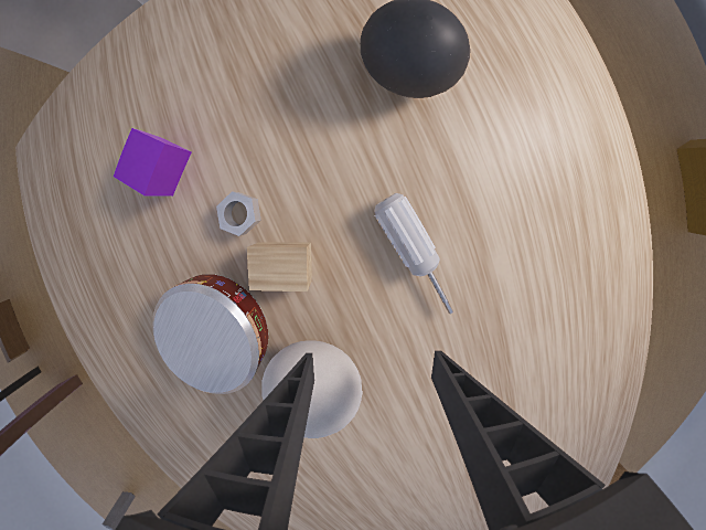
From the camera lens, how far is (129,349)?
204 millimetres

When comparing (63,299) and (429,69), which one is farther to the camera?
(63,299)

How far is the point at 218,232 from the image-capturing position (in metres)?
0.186

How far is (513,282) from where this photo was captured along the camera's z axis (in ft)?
0.656

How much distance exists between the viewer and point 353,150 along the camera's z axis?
17.8 cm

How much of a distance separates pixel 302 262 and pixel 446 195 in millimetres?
107

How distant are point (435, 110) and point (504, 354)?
0.667ft

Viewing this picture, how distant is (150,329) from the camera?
20.0cm

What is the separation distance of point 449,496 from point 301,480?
0.183m

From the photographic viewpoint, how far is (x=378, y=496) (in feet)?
0.813

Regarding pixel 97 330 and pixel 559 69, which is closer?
pixel 559 69

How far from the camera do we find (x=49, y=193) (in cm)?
16.9

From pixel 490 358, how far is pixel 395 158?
0.582ft

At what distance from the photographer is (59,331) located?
1031mm

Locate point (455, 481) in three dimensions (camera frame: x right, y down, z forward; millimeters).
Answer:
(119, 252, 248)

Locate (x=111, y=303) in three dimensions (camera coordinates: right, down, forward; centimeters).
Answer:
(-22.2, 3.5, 19.4)

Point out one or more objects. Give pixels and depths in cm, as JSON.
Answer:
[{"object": "ball", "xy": [329, 387], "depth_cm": 14.9}, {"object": "block", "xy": [279, 266], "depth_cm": 16.7}, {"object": "screwdriver", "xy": [409, 239], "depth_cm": 16.9}, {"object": "nut", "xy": [227, 213], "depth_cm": 17.7}, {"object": "can", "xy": [211, 334], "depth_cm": 16.4}]

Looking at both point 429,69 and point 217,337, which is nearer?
point 429,69
